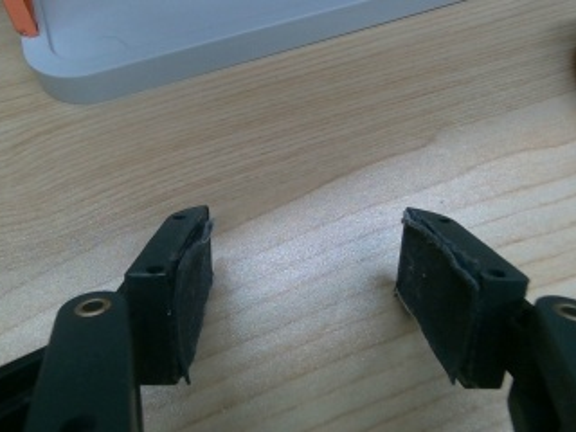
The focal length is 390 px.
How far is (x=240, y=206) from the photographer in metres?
0.12

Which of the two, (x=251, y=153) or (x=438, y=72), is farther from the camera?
(x=438, y=72)

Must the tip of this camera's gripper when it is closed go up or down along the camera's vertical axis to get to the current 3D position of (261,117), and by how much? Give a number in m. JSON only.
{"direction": "up", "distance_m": 0.043}

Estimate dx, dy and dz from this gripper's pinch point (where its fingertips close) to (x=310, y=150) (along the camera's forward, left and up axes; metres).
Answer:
(0.019, -0.004, 0.030)

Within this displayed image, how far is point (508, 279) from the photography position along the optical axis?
0.07 meters

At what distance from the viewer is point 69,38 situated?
14.4 cm

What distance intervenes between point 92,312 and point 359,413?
6.6 cm

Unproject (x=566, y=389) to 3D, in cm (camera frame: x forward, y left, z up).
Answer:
(5.2, -3.6, -2.3)

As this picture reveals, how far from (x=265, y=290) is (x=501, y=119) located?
10.6 centimetres

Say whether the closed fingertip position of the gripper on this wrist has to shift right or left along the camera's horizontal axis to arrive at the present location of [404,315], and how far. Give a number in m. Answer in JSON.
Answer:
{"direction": "right", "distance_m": 0.027}

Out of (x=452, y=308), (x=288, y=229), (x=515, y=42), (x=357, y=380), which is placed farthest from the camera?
(x=515, y=42)

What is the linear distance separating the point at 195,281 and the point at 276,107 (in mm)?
84

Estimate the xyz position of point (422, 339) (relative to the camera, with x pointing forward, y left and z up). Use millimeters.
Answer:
(103, -35, -32)

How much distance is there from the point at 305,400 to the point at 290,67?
4.69 inches

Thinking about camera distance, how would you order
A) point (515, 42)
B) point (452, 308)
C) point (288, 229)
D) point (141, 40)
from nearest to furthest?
point (452, 308)
point (288, 229)
point (141, 40)
point (515, 42)

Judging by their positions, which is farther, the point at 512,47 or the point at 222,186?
the point at 512,47

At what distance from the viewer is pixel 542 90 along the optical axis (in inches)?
6.01

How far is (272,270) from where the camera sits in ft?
0.36

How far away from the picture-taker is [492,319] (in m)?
0.07

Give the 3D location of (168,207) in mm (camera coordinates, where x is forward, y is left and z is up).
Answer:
(120, 37, 2)

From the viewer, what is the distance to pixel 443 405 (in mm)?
95

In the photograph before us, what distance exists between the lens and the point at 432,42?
0.541 ft

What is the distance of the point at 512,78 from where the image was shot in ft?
0.51

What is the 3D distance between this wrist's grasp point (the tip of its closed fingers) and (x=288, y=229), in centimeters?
0.6

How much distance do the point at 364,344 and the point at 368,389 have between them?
0.01 m

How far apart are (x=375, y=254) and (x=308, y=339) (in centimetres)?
3.2

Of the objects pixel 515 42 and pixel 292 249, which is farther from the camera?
pixel 515 42
